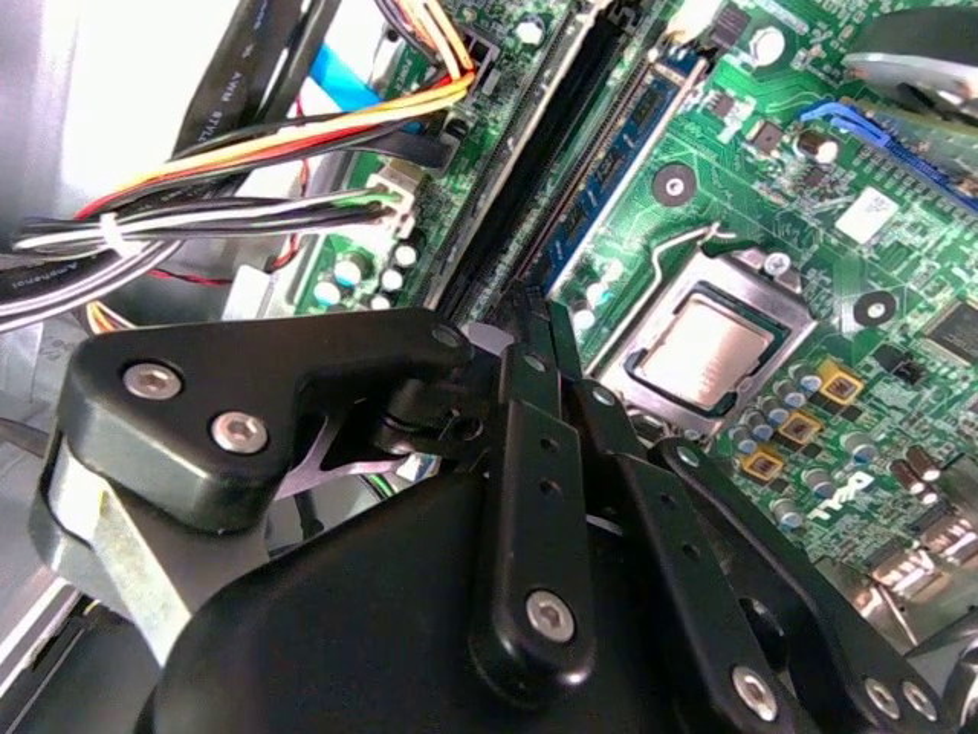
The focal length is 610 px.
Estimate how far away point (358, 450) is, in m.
0.12
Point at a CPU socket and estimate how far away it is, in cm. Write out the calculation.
Position in the image: (694, 358)
Opposite edges: (645, 411), (767, 278)
Apparent size = sqrt((767 - 645)**2 + (411 - 278)**2) = 180 px
Physical size ~ 5.6 cm
Depth = focal length * physical size / apparent size = 610 * 5.6 / 180 = 19.0 cm
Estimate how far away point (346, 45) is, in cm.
16.3
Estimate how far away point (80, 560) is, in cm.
8.3
